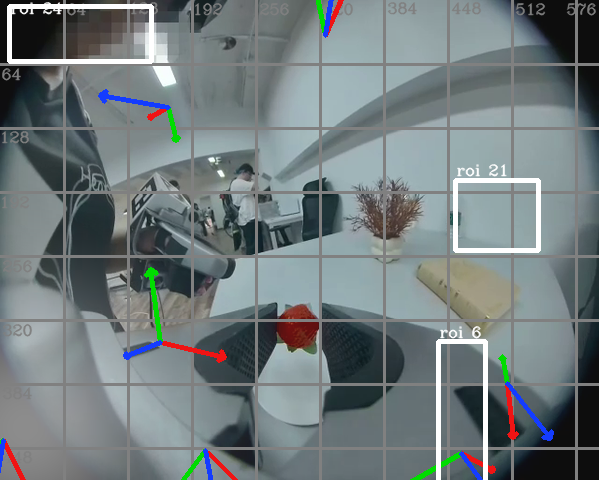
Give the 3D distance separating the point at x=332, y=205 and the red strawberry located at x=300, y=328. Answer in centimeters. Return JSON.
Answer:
{"estimate_cm": 124.8}
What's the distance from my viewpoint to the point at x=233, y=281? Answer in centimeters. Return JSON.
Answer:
{"estimate_cm": 43.7}
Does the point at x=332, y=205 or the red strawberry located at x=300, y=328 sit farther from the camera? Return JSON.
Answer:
{"estimate": "point at x=332, y=205"}
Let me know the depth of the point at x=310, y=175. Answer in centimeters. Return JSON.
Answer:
{"estimate_cm": 163.8}
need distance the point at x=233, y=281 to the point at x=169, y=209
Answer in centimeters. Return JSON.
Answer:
{"estimate_cm": 33.8}
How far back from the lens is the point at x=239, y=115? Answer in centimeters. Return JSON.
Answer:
{"estimate_cm": 216.0}
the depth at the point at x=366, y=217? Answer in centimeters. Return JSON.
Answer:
{"estimate_cm": 44.2}
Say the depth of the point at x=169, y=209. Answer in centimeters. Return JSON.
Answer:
{"estimate_cm": 15.8}
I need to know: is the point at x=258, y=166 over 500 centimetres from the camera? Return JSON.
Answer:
{"estimate": false}
